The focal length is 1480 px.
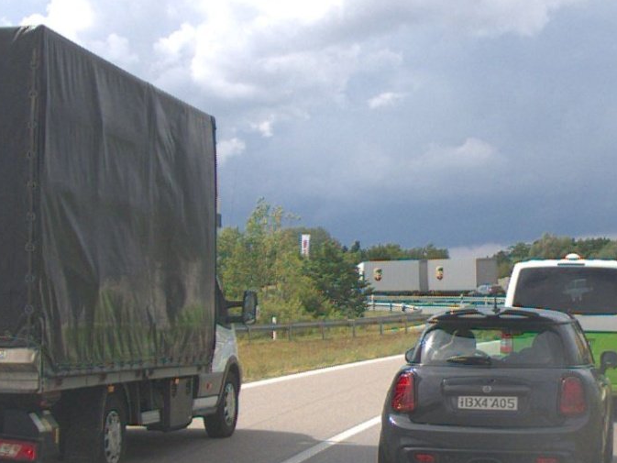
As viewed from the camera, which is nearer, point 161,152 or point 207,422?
point 161,152

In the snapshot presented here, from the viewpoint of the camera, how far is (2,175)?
993 cm

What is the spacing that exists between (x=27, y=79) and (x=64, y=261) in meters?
1.32

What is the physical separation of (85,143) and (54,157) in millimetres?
419

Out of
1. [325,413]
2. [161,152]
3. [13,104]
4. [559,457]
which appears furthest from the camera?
[325,413]

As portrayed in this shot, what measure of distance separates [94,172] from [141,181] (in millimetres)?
1235

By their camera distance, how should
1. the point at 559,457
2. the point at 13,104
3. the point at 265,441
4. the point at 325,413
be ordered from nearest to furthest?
the point at 13,104, the point at 559,457, the point at 265,441, the point at 325,413

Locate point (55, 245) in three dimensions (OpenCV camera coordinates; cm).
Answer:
(-177, 9, 1057)

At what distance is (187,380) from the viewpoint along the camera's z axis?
1454 centimetres

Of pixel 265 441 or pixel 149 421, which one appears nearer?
pixel 149 421

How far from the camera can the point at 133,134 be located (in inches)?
491

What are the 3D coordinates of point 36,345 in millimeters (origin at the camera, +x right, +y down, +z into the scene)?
(-1838, 738, 10197)

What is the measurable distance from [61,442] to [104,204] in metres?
1.77

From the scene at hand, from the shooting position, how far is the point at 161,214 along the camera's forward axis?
13.1m

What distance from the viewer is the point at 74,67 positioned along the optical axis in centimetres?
1089

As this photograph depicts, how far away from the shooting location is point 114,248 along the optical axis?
11.8 metres

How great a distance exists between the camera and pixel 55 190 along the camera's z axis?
10634mm

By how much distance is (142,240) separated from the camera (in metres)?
12.7

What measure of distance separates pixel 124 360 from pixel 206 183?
11.9 feet

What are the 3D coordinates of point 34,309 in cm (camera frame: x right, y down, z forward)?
(-185, 50, 1018)

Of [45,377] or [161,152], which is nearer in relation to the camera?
[45,377]

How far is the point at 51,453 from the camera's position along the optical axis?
1153 cm

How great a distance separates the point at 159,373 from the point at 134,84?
8.40 ft
